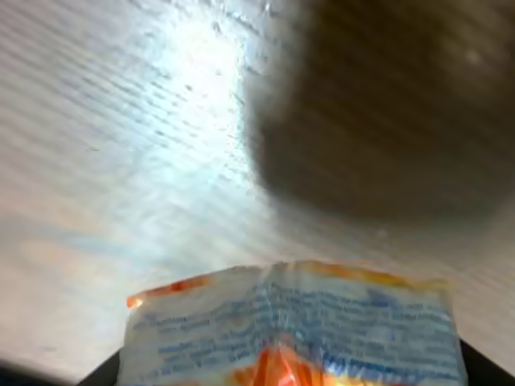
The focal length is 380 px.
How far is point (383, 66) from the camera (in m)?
0.08
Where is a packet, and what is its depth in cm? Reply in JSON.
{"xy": [305, 341], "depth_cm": 6.6}
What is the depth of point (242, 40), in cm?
8.4
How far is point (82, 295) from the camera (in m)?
0.17
